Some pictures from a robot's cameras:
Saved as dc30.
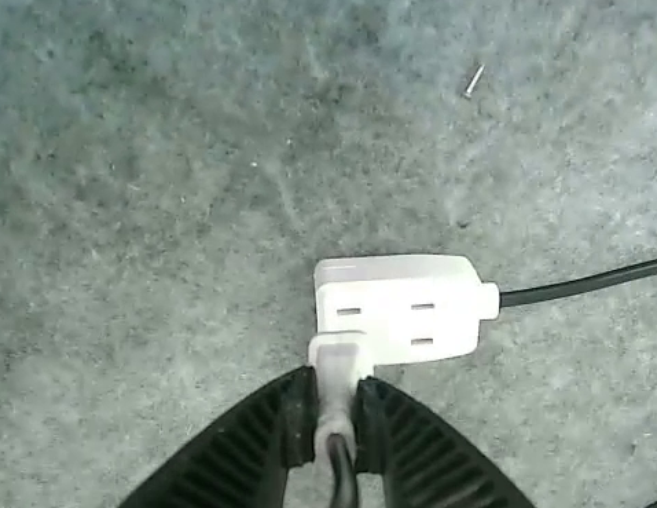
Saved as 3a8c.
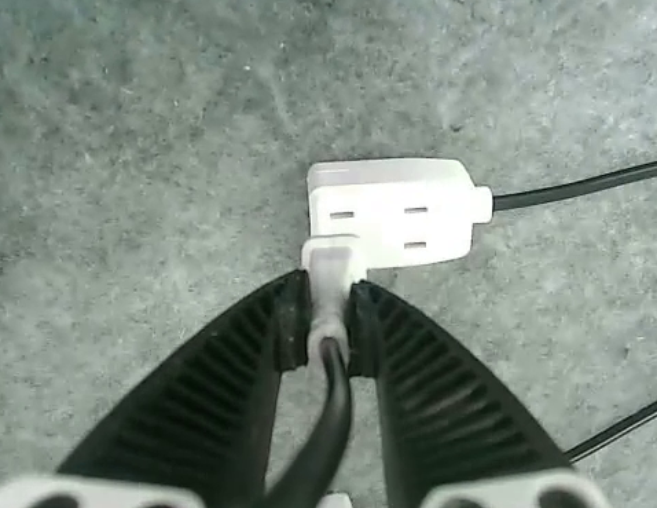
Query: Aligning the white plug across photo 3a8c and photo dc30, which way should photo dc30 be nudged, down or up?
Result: Up.
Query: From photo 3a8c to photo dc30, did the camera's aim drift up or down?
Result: Up.
